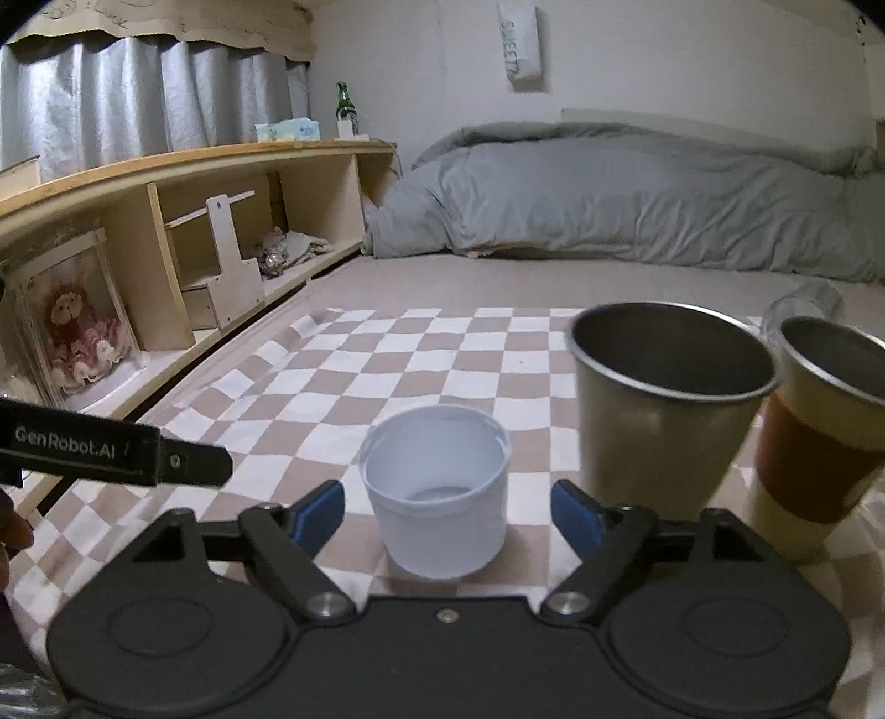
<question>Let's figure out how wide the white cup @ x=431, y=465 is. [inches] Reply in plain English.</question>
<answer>For the white cup @ x=431, y=465, the width is 2.3 in.</answer>
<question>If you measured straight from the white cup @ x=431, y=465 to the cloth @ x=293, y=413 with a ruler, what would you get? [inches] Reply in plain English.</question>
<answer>The segment joining the white cup @ x=431, y=465 and the cloth @ x=293, y=413 has a length of 5.9 in.</answer>
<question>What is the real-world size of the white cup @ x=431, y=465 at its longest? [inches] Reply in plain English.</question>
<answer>In the real world, the longest dimension of the white cup @ x=431, y=465 is about 3.2 in.</answer>
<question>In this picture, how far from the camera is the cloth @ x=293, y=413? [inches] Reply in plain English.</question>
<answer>From where the picture was taken, the cloth @ x=293, y=413 is about 12.0 in away.</answer>
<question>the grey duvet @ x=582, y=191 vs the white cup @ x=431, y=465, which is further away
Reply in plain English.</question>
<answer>Comparing the white cup @ x=431, y=465 and the grey duvet, the more distant object is the grey duvet.</answer>
